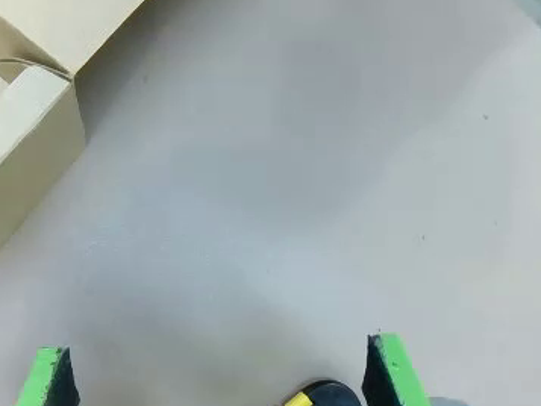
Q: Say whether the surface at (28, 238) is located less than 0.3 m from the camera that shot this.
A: yep
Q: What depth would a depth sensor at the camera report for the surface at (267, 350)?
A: Roughly 0.259 m.
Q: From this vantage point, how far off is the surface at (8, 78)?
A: It's roughly 0.237 m from the lens.
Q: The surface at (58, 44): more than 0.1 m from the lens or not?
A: yep
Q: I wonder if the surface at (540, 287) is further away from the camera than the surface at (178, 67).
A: yep
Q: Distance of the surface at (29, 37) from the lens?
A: Close to 0.168 m.
